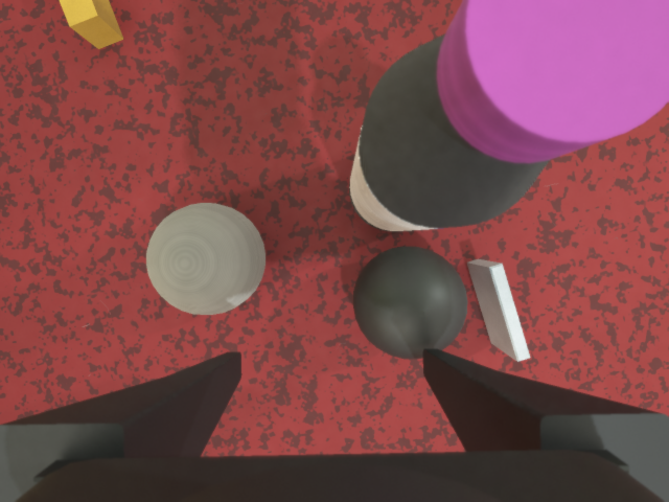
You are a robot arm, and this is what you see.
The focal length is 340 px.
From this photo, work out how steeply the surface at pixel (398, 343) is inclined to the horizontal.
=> roughly 39°
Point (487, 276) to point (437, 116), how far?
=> roughly 13.5 cm
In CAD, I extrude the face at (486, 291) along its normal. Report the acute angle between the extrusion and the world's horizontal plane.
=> roughly 0°
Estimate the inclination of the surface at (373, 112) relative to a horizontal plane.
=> roughly 69°
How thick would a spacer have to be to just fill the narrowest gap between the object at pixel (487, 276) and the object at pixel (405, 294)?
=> roughly 1.5 cm
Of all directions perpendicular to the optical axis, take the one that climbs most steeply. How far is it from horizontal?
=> roughly 3°
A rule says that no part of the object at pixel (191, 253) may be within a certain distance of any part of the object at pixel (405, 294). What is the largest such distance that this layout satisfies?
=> roughly 4.8 cm
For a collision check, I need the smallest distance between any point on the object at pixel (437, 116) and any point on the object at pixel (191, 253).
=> roughly 5.2 cm
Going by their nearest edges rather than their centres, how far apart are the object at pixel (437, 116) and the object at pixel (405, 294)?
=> roughly 0.8 cm
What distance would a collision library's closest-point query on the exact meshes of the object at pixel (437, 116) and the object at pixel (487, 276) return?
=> roughly 3.7 cm
